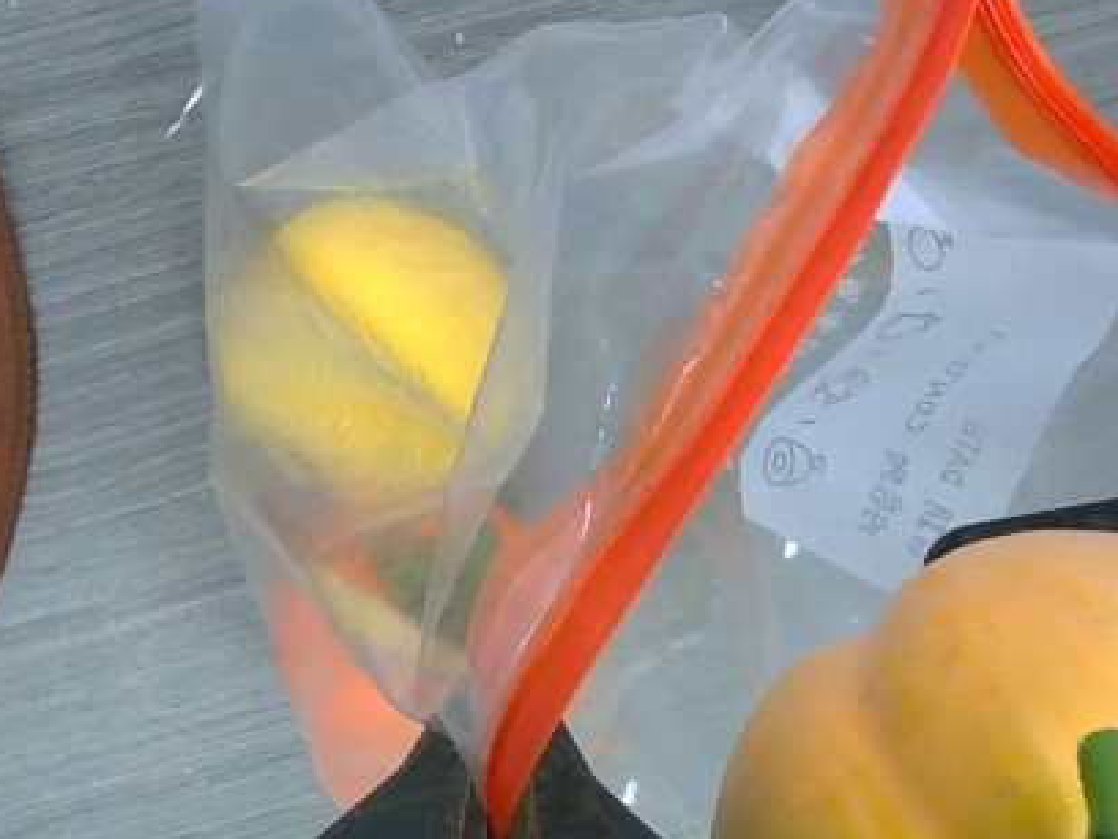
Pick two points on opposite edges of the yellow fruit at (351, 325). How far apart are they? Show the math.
True span ≈ 8.9 cm
Endpoints: (306, 476), (390, 201)
Span in pixels = √((390 − 306)² + (476 − 201)²) = 288 px
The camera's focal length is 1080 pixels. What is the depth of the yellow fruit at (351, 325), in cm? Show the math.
Distance from the camera = focal length × true span ÷ span in pixels = 1080 × 8.9 ÷ 288 = 33.4 cm
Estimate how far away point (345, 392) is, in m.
0.339
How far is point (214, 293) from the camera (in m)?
0.333
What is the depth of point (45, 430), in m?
0.337
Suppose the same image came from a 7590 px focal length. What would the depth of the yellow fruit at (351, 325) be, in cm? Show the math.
Distance from the camera = focal length × true span ÷ span in pixels = 7590 × 8.9 ÷ 288 = 234.6 cm
